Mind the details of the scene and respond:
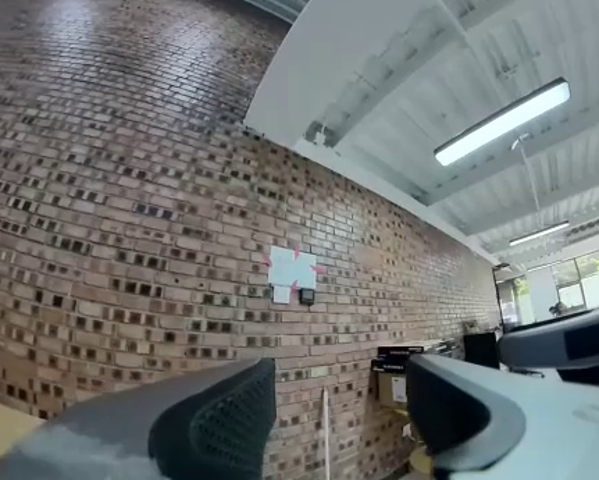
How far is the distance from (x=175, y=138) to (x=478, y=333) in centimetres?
327.2

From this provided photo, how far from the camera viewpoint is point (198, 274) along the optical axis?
954mm

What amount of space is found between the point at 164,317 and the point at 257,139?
1205 mm

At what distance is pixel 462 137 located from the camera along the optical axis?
1.19m

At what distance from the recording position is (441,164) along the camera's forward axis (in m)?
1.96

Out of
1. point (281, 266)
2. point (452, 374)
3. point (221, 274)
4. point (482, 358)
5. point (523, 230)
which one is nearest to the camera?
point (452, 374)

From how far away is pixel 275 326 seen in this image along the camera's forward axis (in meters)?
1.03

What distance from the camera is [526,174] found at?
5.550ft

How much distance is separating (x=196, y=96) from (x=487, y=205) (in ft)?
12.30

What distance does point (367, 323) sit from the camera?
4.255ft

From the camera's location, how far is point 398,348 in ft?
3.69

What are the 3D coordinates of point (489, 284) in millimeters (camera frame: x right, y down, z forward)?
(3596, 827, 2953)

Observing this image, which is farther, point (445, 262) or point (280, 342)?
point (445, 262)

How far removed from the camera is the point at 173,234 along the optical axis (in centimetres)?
96.1

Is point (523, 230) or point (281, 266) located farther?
point (523, 230)

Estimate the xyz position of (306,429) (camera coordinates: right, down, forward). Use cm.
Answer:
(-0.5, 98.3, 86.7)

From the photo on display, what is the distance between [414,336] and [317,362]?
0.97m
